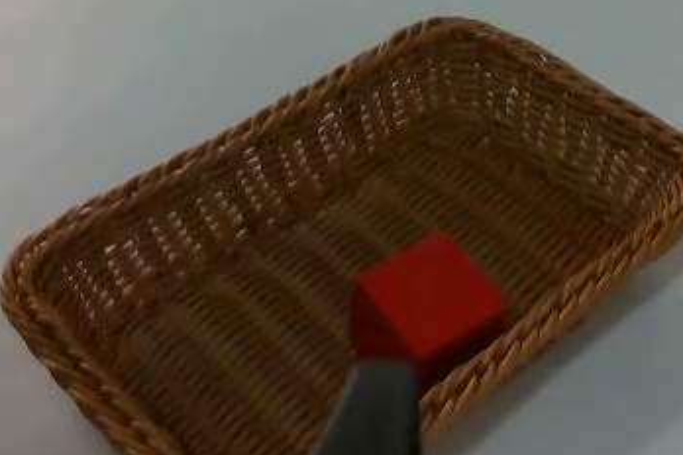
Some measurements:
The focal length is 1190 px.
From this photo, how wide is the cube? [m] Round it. 0.07 metres
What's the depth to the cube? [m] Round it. 0.50 metres
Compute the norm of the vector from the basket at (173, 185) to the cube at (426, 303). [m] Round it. 0.14 metres
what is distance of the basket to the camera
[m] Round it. 0.56 metres
